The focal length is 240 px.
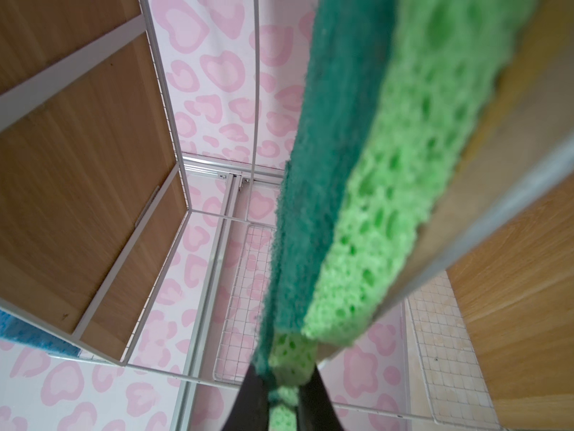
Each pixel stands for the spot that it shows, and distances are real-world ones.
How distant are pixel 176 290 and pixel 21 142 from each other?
46.0 cm

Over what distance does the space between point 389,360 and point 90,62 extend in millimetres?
628

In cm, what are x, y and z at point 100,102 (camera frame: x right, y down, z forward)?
(-12.5, -7.1, 15.8)

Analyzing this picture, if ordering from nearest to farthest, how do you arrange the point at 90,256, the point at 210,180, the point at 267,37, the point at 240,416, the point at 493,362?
the point at 240,416 < the point at 90,256 < the point at 493,362 < the point at 267,37 < the point at 210,180

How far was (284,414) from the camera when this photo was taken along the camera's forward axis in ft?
0.235

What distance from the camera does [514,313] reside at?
0.851 feet

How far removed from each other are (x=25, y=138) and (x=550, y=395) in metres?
0.421

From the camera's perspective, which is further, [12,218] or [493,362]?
[493,362]

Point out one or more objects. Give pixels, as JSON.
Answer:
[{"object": "held green sponge", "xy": [359, 208]}]

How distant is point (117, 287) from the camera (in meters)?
0.210

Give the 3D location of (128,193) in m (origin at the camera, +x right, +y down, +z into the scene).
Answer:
(-0.138, -0.018, 0.206)

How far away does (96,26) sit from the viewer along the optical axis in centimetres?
14.5

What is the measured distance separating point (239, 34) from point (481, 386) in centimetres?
52.4

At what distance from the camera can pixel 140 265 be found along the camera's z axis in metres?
0.244

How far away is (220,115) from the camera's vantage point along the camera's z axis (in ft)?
1.561

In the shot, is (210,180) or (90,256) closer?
(90,256)

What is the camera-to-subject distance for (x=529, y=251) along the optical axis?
9.99 inches

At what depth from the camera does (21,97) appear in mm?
109
